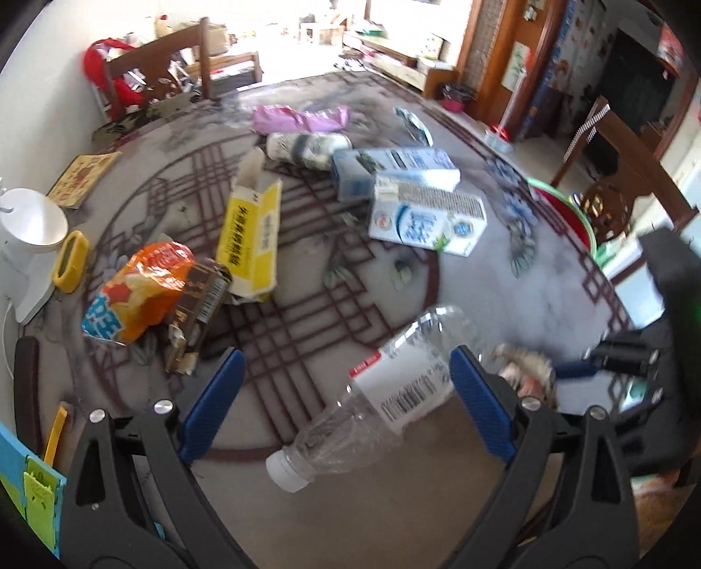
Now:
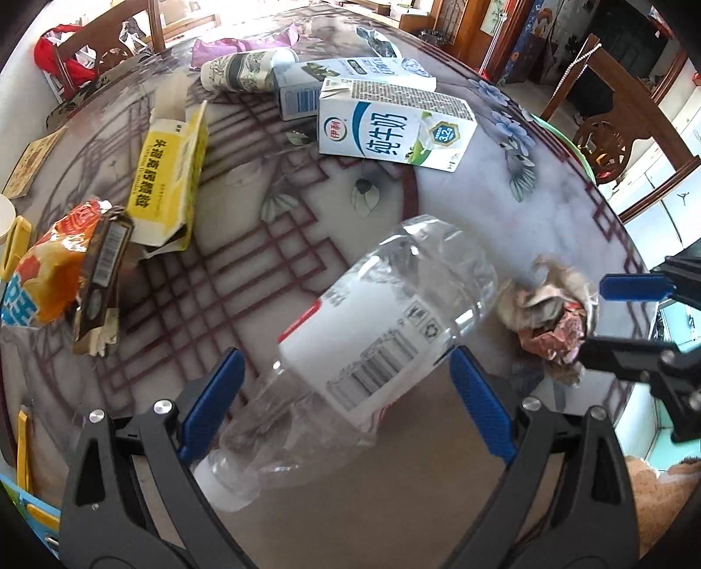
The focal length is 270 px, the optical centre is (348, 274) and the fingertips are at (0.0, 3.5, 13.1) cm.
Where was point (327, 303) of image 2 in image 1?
[386, 356]
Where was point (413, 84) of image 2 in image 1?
[442, 181]
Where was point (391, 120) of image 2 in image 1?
[424, 218]
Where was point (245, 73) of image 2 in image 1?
[307, 154]
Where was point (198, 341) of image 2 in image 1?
[273, 370]
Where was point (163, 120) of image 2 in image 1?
[242, 187]
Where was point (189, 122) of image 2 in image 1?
[264, 195]
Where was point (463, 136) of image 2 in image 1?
[475, 231]
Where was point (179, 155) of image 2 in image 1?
[260, 224]
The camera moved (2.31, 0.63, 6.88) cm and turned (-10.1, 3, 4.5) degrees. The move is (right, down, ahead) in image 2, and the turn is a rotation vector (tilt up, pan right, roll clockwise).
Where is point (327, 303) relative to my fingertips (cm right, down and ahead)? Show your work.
In image 1: (386, 356)
Lens distortion: small
With the camera's turn undone = (386, 356) rotated by (10.1, -3, -4.5) degrees = (375, 303)
Parallax in x = 375 - 327 = 48 px
Pixels from centre = 375 - 348 = 27 px
Depth = (focal length * move right - pixels from centre * move ahead) / parallax = (270 * 2.31 - 27 * 6.88) / 48 = (623.7 - 185.76) / 48 = 437.94 / 48 = 9.1 cm
Right of the camera = (x - centre x) * depth / focal length = (327 - 348) * 9.1 / 270 = -0.7 cm
Down from the camera = (y - centre y) * depth / focal length = (303 - 274) * 9.1 / 270 = 1.0 cm
Offset = (right, down, depth) - fingertips = (-0.7, 1.0, 9.1) - (0.0, 3.5, 13.1) = (-0.7, -2.5, -4.0) cm
Would closing now pinch that exact spot? no
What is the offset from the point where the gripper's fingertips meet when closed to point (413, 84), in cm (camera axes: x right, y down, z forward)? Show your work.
In image 1: (442, 181)
Lens distortion: too large to triangulate
Estimated depth ≈ 20.2 cm
Right of the camera ≈ 6.1 cm
Down from the camera ≈ -17.9 cm
Offset = (right, down, depth) - fingertips = (6.1, -17.9, 20.2) - (0.0, 3.5, 13.1) = (6.1, -21.4, 7.1) cm
Would closing now pinch that exact spot? no
